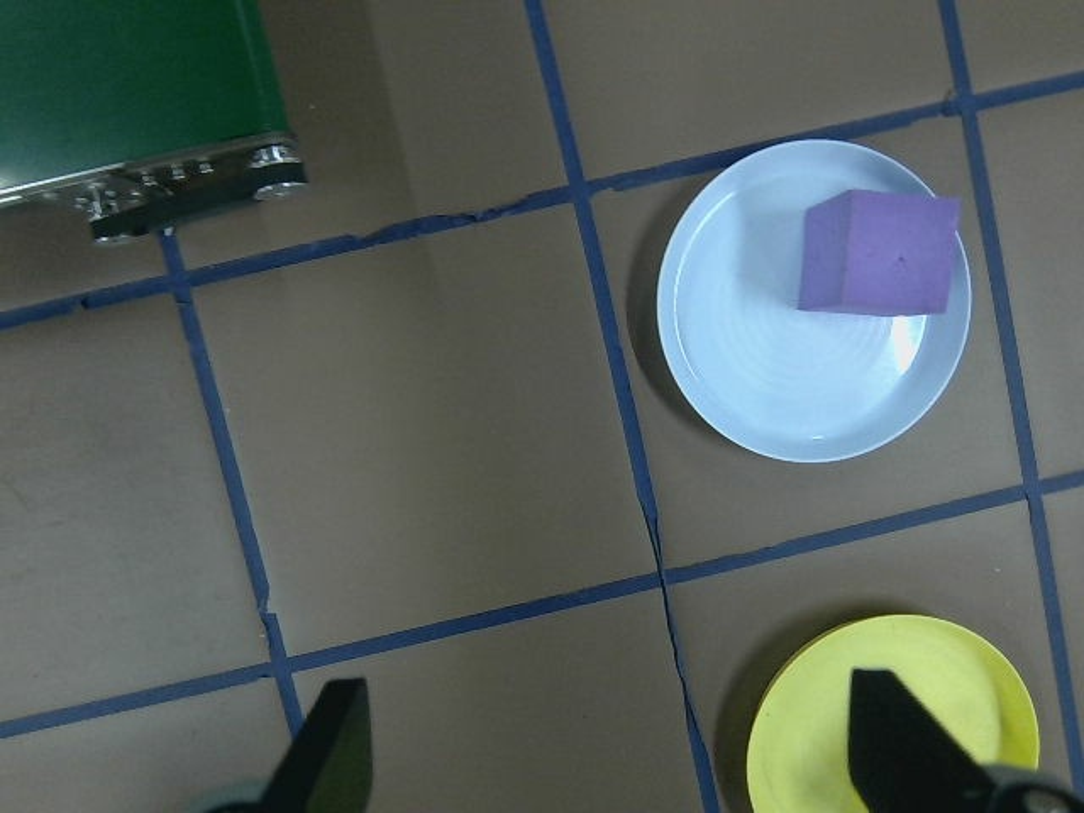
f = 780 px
What's the grasp width for the purple block at (878, 258), in cm? No need to be exact. Return JSON. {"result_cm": 8}
Distance between the pale plate at (803, 388) and the purple block at (878, 258) please
I need it in cm. No need to be exact. Return JSON. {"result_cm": 9}
which is deeper the pale plate at (803, 388) or the purple block at (878, 258)
Return JSON. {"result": "pale plate"}
